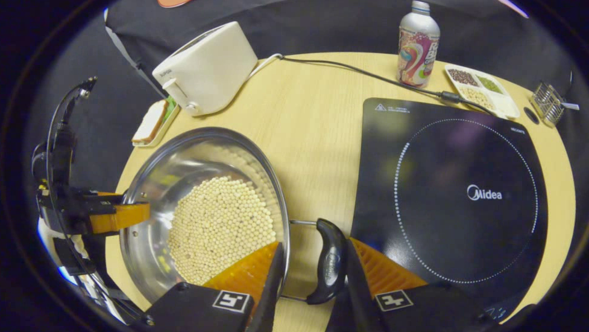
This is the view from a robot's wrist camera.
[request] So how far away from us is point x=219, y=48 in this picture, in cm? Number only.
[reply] 26.0
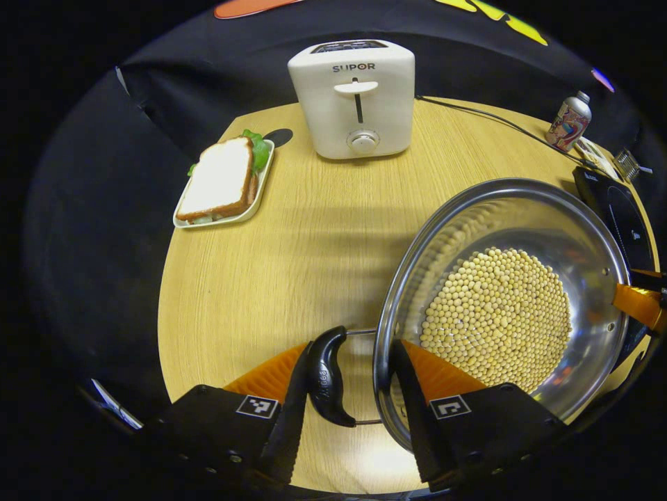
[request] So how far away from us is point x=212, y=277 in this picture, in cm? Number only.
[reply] 22.5
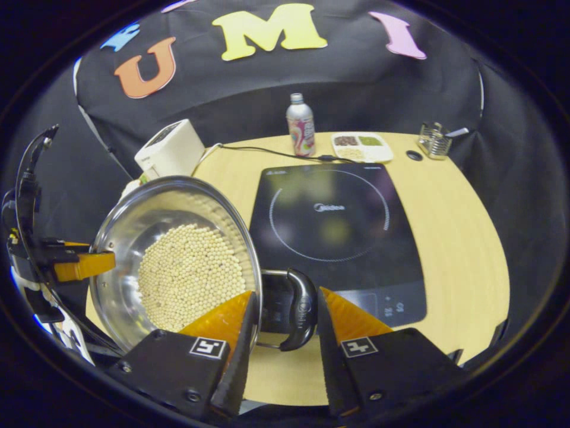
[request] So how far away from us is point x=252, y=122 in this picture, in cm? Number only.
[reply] 63.7
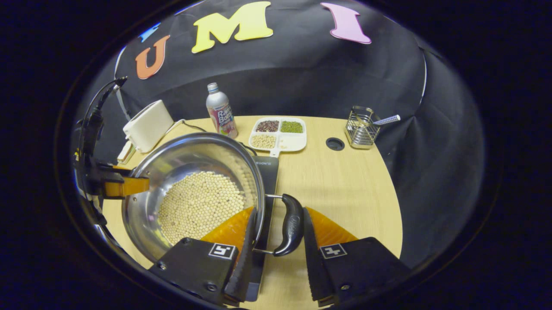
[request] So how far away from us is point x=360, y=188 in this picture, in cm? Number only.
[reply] 25.8
